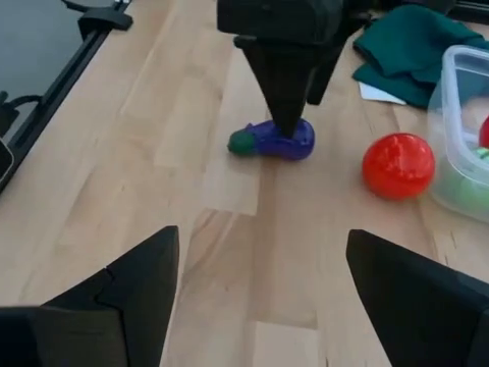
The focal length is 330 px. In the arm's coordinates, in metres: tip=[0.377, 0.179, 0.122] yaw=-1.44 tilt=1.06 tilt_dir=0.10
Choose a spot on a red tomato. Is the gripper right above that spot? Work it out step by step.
Red tomato: at (398, 164)
Going straight down, the gripper lands at: (235, 346)
Gap right in the picture ≈ 0.124 m
Gap up in the picture ≈ 0.123 m
Picture right, in the arm's axes = (cos(yaw), sin(yaw)) = (cos(-1.44), sin(-1.44)) = (0.130, -0.991)
Picture up, in the arm's axes = (-sin(yaw), cos(yaw)) = (0.991, 0.130)
Move = gap right * picture right + gap up * picture up = 0.124 * (0.130, -0.991) + 0.123 * (0.991, 0.130) = (0.138, -0.107) m
Goal = tip + move = (0.377, 0.179) + (0.138, -0.107) = (0.515, 0.072) m
Length of the move = sqrt(0.138^2 + (-0.107)^2) = 0.175 m
Lined up (within 0.02 m)? 0.175 >= 0.02, so no
